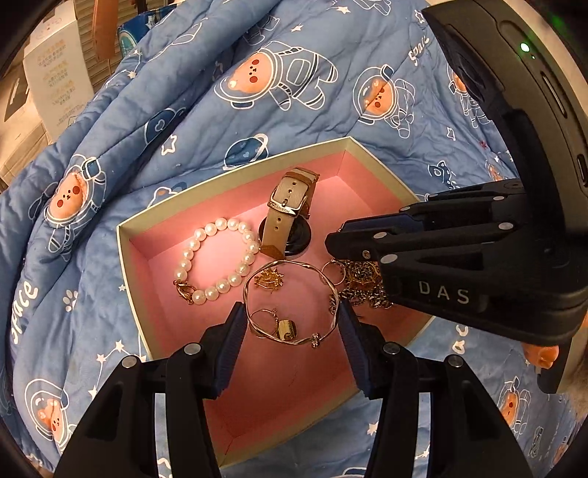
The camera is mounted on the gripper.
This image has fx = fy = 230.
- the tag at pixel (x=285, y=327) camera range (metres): 0.14
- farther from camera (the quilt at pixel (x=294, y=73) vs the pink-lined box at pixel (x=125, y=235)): quilt
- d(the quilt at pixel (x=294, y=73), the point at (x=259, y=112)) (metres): 0.05
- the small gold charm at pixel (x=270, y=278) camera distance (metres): 0.15
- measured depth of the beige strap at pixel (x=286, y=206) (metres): 0.13
